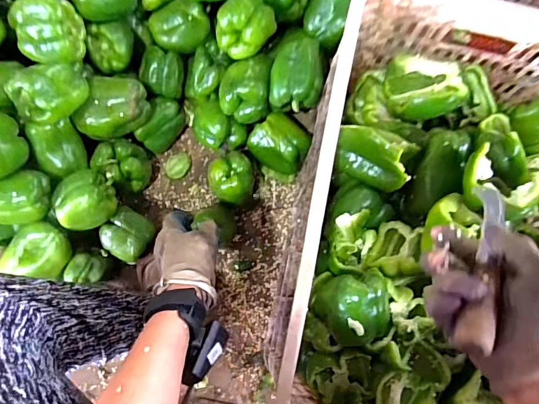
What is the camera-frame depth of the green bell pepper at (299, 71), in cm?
62.5
